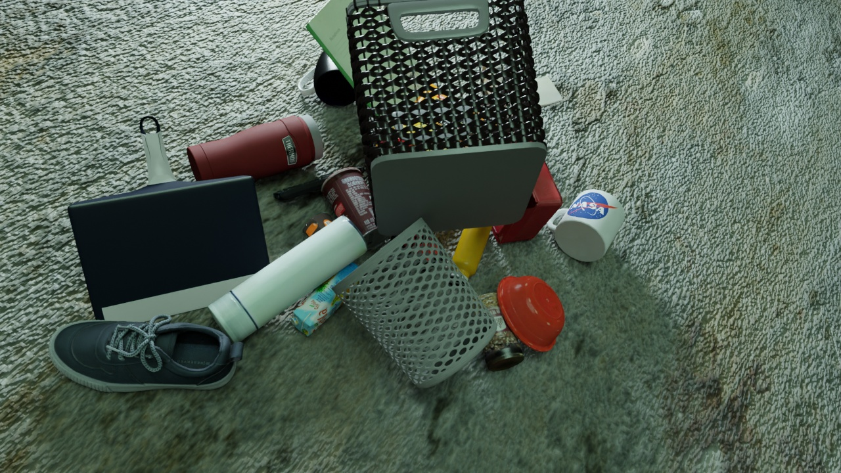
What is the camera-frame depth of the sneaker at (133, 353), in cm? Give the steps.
Edges: (50, 357), (242, 351)
Physical span across the view ≈ 24.1 cm
Span in the image = √((242 − 50)² + (357 − 351)²) = 192 px
Focal length ≈ 600 px
Distance from the camera = focal length × physical span / span in the image = 600 × 24.1 / 192 = 75.3 cm
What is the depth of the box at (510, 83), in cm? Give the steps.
Edges: (491, 26), (508, 143)
Physical span across the view ≈ 22.0 cm
Span in the image = √((508 − 491)² + (143 − 26)²) = 118 px
Distance from the camera = focal length × physical span / span in the image = 600 × 22.0 / 118 = 111.9 cm
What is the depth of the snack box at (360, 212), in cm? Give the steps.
Edges: (336, 170), (373, 249)
Physical span across the view ≈ 13.9 cm
Span in the image = √((373 − 336)² + (249 − 170)²) = 87 px
Distance from the camera = focal length × physical span / span in the image = 600 × 13.9 / 87 = 95.9 cm
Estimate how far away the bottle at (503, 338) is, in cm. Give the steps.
Edges: (493, 292), (507, 369)
Physical span across the view ≈ 11.7 cm
Span in the image = √((507 − 493)² + (369 − 292)²) = 78 px
Distance from the camera = focal length × physical span / span in the image = 600 × 11.7 / 78 = 90.0 cm
